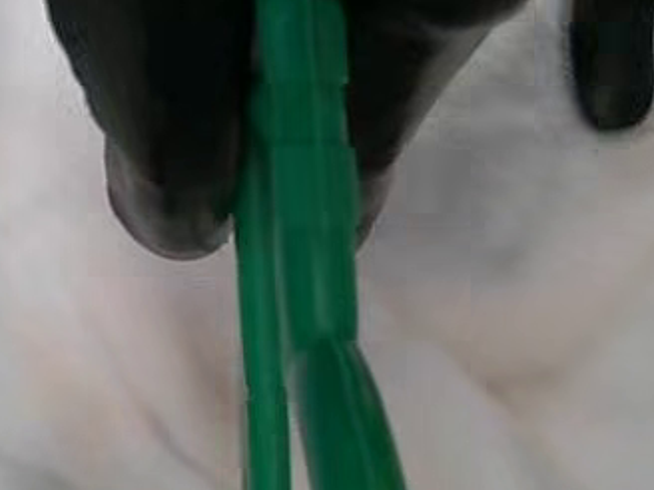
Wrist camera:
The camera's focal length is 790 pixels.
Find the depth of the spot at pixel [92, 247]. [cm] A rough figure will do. 60 cm
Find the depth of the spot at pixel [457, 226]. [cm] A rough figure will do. 65 cm
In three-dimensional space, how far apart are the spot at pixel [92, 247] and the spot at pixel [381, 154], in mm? 549 mm
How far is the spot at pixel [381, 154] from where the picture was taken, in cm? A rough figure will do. 8 cm
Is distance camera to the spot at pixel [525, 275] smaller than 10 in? no
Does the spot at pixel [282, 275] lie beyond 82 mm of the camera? no
